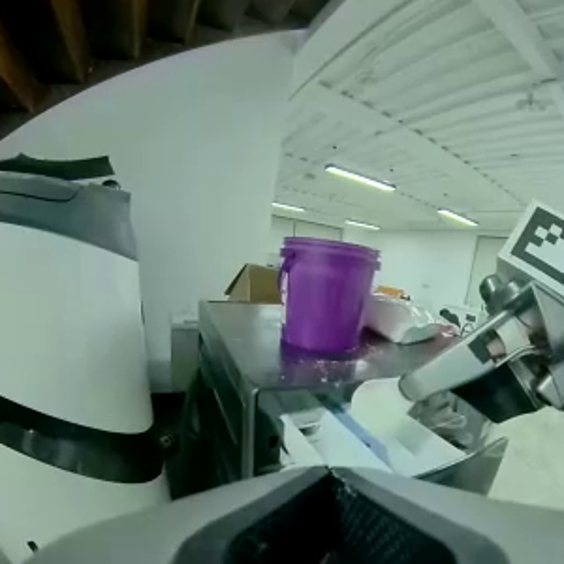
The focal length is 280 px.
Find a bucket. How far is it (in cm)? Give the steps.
Location: (324, 275)
Edge pixels: (280, 292), (368, 301)
Size in pixels = sqrt((368 - 280)^2 + (301 - 292)^2) = 88 px
True size ≈ 14.0 cm
Depth = focal length * true size / size in pixels = 280 * 14.0 / 88 = 44.5 cm
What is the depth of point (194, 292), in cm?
154.2
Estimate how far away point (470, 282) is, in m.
6.241
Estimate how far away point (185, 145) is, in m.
1.263
